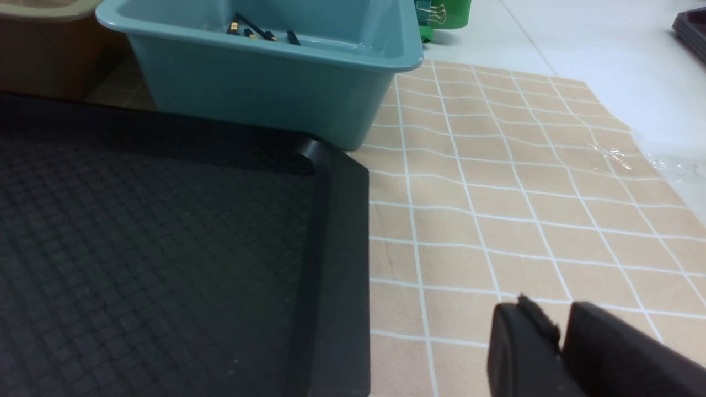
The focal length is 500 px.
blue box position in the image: (248, 88)
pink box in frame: No
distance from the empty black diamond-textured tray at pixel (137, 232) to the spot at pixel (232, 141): 118 millimetres
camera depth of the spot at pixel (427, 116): 504 millimetres
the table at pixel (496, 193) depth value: 407 millimetres
